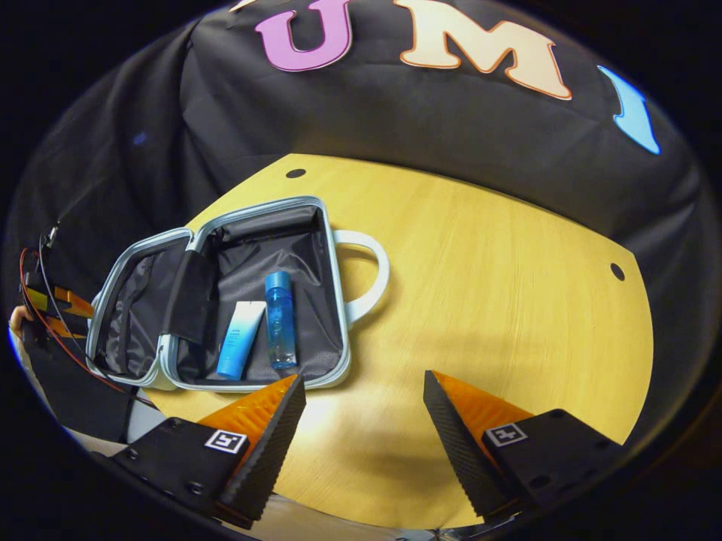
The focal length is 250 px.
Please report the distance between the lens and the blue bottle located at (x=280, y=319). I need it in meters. That's 0.279 m.
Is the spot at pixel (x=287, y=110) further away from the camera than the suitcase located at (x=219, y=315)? Yes
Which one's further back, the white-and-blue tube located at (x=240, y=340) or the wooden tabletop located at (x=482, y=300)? That's the wooden tabletop.
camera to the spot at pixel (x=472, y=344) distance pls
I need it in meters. I'd say 0.280 m.
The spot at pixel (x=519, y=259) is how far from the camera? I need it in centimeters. The camera is 37.2 cm from the spot at pixel (x=519, y=259).
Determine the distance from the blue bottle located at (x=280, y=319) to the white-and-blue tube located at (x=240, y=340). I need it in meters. Roughly 0.061 m.
